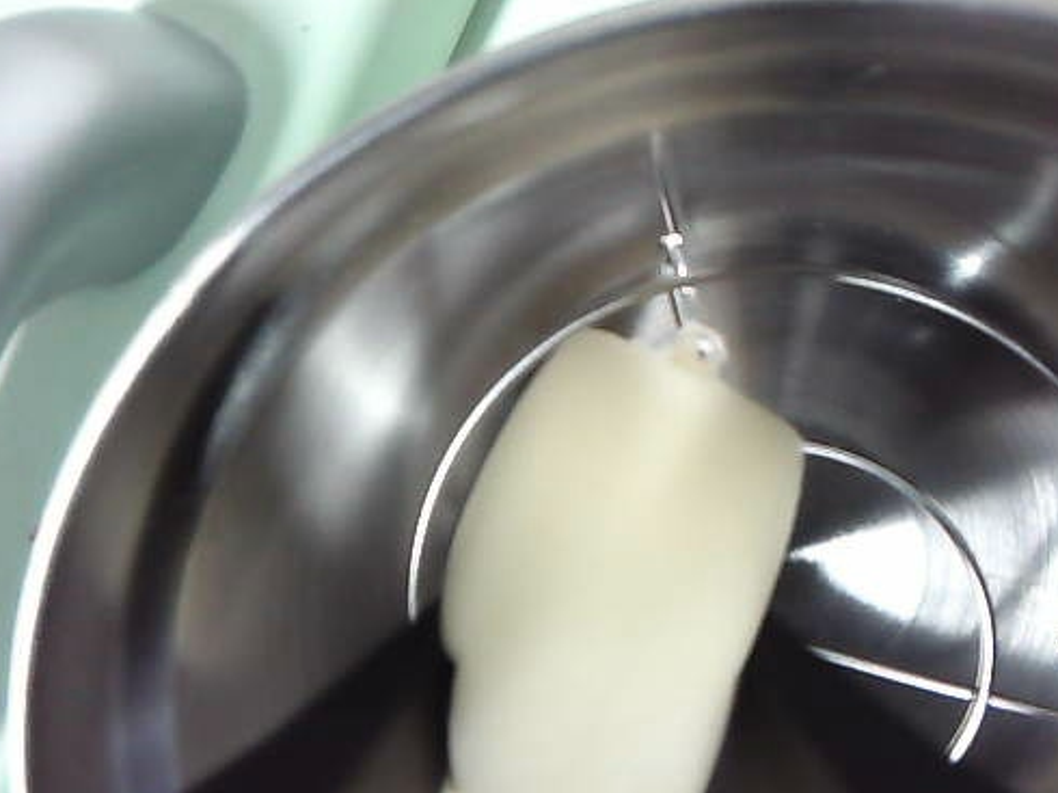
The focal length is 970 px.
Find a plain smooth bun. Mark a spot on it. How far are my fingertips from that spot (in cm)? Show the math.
Where the fingertips would meet: at (595, 626), depth ~ 12.3 cm
Plain smooth bun: at (616, 590), depth ~ 9.2 cm
Ahead = object depth - fingertip depth = 9.2 - 12.3 = -3.1 cm
Right of the fingertips ~ 0.2 cm
Down from the fingertips ~ -1.1 cm
Straight-line distance = sqrt(ahead**2 + right**2 + down**2) = sqrt((-3.1)**2 + 0.2**2 + (-1.1)**2) = 3.3 cm
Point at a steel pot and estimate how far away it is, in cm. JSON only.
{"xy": [290, 310], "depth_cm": 9.8}
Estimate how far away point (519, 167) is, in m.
0.102
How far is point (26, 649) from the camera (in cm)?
9.1
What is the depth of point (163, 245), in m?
0.140
